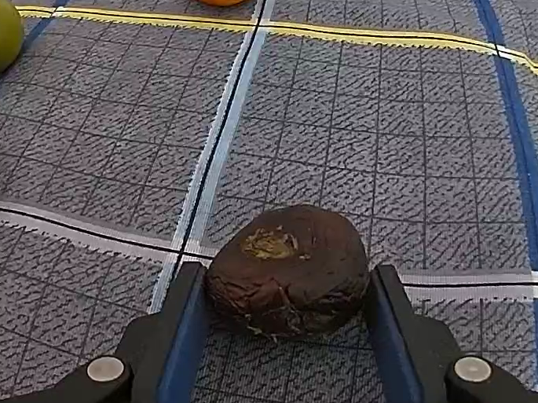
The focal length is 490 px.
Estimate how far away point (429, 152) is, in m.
0.159
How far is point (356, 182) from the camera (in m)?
0.151
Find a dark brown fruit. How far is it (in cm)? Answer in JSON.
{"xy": [291, 275], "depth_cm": 10.4}
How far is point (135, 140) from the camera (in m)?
0.162
